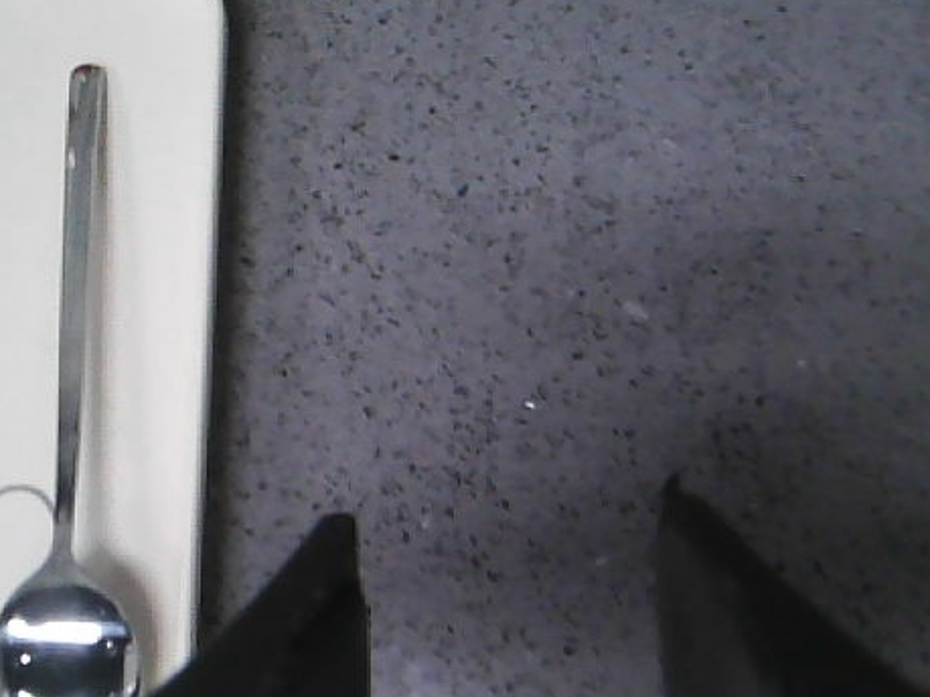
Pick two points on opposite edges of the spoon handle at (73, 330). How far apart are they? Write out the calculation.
Real size ≈ 13.4 cm
Edges: (60, 552), (90, 65)
Apparent size = sqrt((90 - 60)^2 + (552 - 65)^2) = 488 px
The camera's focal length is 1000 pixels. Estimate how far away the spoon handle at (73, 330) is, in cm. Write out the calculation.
Distance = focal length * real size / apparent size = 1000 * 13.4 / 488 = 27.5 cm
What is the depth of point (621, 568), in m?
0.247
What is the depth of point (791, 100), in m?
0.277
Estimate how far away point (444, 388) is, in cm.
26.1
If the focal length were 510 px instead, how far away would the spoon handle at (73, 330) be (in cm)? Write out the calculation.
Distance = focal length * real size / apparent size = 510 * 13.4 / 488 = 14.0 cm
